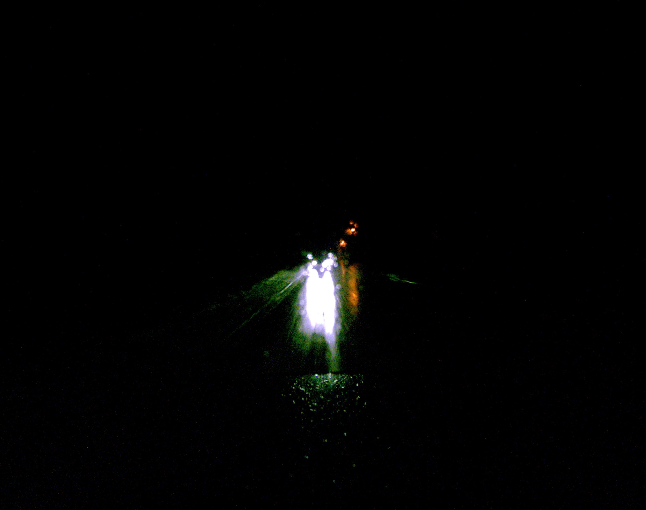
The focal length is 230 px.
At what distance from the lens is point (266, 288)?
11018mm

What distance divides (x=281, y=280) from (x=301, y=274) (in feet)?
12.8

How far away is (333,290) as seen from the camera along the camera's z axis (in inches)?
430

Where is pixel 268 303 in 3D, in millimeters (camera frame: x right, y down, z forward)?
(-1905, 1590, 7765)

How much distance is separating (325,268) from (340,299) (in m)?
18.9

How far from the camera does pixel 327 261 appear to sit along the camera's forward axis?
88.2ft

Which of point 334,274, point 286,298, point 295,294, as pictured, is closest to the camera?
point 286,298

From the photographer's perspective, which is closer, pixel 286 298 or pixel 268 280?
pixel 286 298

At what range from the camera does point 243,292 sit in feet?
31.3

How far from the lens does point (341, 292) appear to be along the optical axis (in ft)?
33.6

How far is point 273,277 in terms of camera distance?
15698mm

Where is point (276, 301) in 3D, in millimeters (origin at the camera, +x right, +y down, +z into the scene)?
(-1824, 1654, 8584)

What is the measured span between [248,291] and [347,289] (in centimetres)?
457

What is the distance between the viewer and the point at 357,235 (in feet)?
169

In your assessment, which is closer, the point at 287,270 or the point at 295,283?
the point at 295,283

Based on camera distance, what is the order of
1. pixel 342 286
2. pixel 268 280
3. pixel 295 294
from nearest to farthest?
pixel 295 294 < pixel 342 286 < pixel 268 280

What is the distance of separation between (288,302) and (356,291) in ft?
11.6

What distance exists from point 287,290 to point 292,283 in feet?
7.81

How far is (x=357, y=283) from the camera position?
13.3m

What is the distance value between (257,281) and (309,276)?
5.41 m

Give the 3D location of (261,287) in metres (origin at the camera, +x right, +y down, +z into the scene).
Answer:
(-3.17, 1.52, 11.48)

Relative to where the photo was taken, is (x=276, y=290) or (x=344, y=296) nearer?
(x=344, y=296)

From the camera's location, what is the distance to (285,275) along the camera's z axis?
18.5 metres
